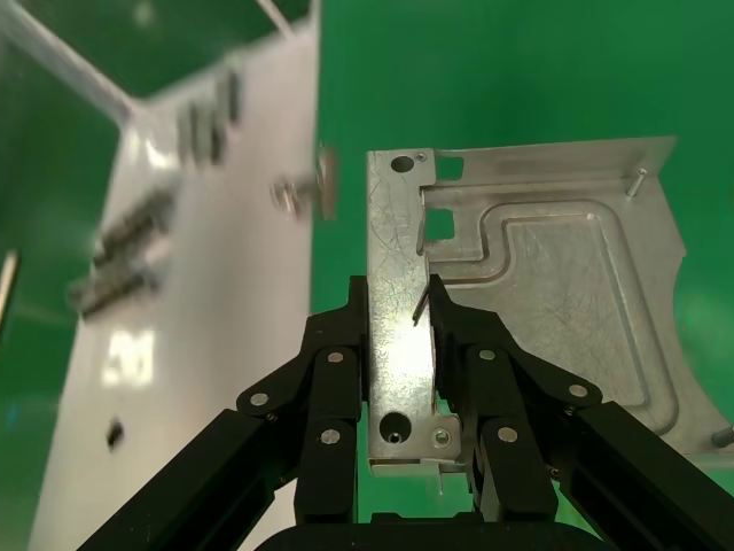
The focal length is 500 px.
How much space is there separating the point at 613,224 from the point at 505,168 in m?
0.05

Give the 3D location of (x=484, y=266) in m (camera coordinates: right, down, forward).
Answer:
(0.045, -0.003, 0.193)

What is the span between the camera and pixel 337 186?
17.01 inches

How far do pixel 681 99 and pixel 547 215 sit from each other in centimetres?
20.9

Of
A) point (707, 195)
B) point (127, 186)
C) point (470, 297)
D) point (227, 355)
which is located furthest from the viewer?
point (127, 186)

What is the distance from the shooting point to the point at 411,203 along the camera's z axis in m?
0.17

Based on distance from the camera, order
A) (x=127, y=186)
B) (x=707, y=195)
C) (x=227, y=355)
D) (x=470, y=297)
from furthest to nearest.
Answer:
1. (x=127, y=186)
2. (x=227, y=355)
3. (x=707, y=195)
4. (x=470, y=297)

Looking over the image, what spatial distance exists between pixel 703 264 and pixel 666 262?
129 millimetres

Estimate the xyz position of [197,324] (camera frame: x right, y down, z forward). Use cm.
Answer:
(-20.5, 5.9, 60.2)

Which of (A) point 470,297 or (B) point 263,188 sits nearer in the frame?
(A) point 470,297

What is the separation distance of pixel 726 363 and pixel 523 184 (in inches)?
6.42

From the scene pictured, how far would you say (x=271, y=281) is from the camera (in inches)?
22.56

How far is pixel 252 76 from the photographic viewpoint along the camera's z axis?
0.73 metres

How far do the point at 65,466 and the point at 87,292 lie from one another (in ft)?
0.77

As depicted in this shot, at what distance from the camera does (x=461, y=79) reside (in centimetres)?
41.8

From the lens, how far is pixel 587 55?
0.38 metres

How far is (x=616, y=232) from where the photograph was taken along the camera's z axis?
195mm

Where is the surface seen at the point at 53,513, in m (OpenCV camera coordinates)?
(-0.394, 0.299, 0.614)

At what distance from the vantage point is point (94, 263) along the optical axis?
0.72 meters

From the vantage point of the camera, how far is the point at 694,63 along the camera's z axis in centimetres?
33.6

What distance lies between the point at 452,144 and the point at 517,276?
23.2cm

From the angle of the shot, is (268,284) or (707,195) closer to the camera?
(707,195)
